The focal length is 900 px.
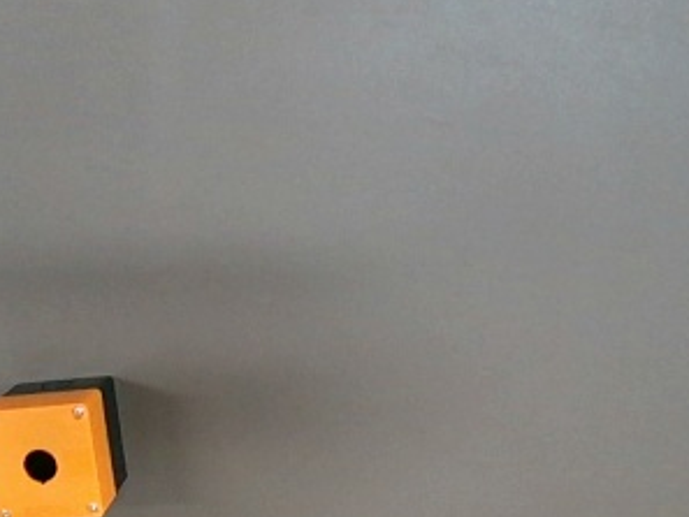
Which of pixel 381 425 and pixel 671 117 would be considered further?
pixel 381 425

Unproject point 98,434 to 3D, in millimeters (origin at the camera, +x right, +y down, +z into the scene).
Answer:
(-159, 114, 580)

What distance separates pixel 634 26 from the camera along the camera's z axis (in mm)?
581

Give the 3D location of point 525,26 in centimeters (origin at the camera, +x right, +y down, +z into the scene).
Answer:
(11.8, -15.1, 58.2)

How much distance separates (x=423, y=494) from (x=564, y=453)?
0.103 meters

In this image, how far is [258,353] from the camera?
62.1cm

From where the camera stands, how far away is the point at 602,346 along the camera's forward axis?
616mm

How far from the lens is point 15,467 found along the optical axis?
0.571 m

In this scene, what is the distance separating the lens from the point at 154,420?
0.631 m

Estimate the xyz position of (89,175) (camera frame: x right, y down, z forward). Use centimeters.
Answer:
(-17.2, -5.6, 60.4)

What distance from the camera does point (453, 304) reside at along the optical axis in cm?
61.3

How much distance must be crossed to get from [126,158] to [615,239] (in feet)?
1.093

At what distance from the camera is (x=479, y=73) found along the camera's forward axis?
58.8 centimetres

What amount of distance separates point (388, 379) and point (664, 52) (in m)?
0.284

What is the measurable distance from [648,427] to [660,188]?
0.546ft

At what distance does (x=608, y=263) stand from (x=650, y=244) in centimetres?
3.0

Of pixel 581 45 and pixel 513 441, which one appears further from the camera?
pixel 513 441

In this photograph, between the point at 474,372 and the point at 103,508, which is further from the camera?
the point at 474,372

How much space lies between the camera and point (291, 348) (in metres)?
0.620

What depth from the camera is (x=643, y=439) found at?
2.054 ft

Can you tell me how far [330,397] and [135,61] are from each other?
0.263 metres
